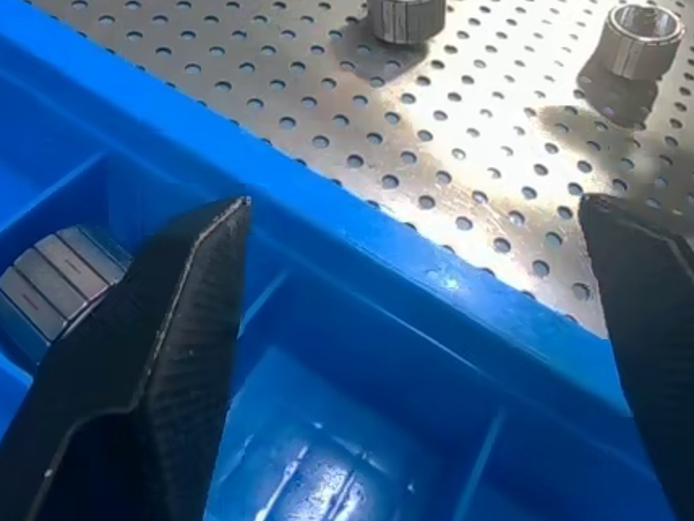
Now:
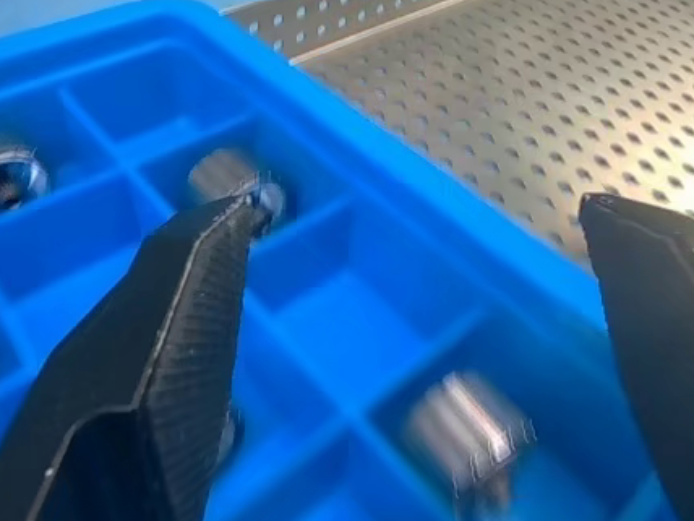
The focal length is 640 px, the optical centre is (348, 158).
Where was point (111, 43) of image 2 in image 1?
out of view
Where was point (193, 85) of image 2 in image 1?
out of view
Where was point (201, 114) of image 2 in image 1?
out of view
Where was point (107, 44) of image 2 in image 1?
out of view
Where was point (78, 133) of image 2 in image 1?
out of view
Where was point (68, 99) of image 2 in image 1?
out of view
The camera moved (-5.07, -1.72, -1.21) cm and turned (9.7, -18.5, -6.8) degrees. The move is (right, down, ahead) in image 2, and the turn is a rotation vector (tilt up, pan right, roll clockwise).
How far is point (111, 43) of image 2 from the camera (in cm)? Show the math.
Same point in image 1: out of view, so can't triangulate
Estimated depth ~ 25.3 cm
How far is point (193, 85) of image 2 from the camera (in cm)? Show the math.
Same point in image 1: out of view, so can't triangulate
Estimated depth ~ 26.9 cm
